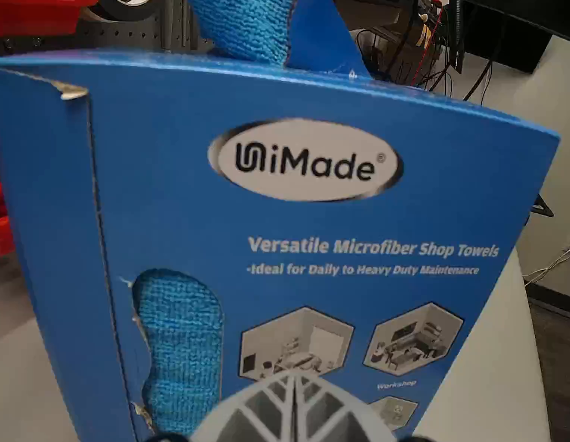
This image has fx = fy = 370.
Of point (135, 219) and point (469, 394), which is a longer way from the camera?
point (469, 394)
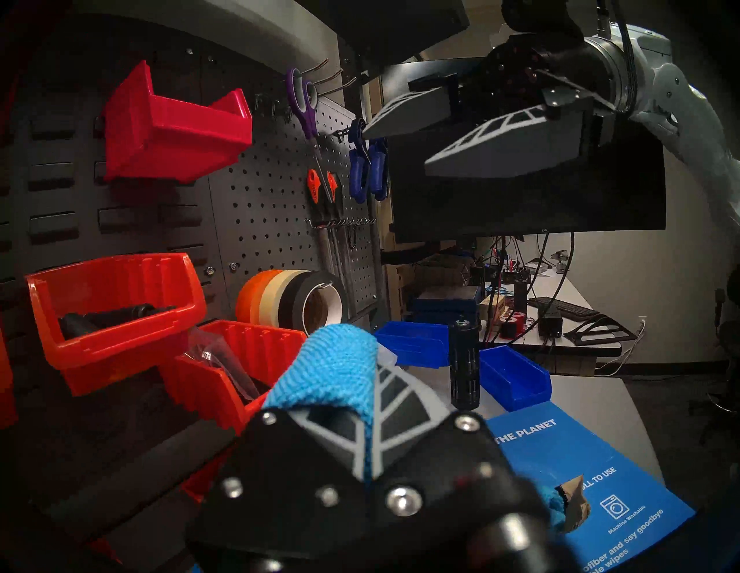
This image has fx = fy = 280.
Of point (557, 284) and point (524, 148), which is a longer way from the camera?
point (557, 284)
